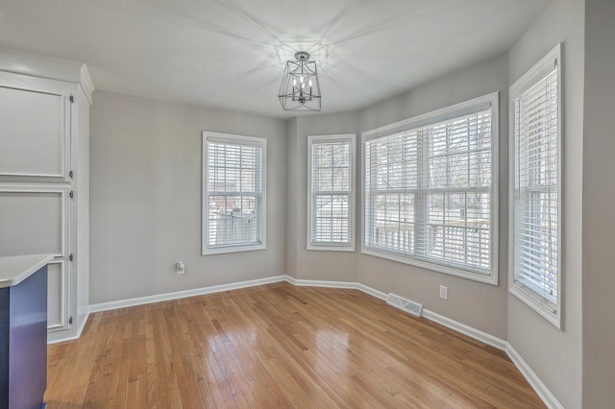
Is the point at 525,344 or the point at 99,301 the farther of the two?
the point at 99,301

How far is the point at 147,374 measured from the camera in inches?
88.9

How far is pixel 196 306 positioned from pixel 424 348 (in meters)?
2.64

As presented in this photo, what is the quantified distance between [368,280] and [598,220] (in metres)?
2.82

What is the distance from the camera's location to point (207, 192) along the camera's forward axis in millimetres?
4195

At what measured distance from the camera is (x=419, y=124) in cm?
341

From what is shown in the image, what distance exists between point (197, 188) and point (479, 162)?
343 centimetres

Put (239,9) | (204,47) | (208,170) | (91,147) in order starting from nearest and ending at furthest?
1. (239,9)
2. (204,47)
3. (91,147)
4. (208,170)

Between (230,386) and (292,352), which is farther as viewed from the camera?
(292,352)

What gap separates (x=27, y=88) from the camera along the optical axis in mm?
2600

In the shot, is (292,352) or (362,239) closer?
(292,352)

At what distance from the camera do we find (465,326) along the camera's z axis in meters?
2.93

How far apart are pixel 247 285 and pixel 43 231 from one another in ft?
8.40

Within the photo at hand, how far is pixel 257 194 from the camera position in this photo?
4641 mm

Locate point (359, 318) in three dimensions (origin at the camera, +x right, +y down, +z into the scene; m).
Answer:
(0.59, 1.28, 3.34)

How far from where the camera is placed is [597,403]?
163 centimetres

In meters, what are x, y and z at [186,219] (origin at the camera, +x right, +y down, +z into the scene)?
(-1.65, 0.20, 4.08)

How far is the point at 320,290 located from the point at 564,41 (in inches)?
143

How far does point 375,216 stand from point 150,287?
3.10 meters

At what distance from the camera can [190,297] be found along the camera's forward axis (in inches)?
160

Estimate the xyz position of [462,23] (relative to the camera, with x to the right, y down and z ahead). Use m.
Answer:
(1.14, -1.33, 2.18)

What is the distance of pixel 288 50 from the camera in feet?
8.54

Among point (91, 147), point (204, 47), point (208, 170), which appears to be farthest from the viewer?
point (208, 170)
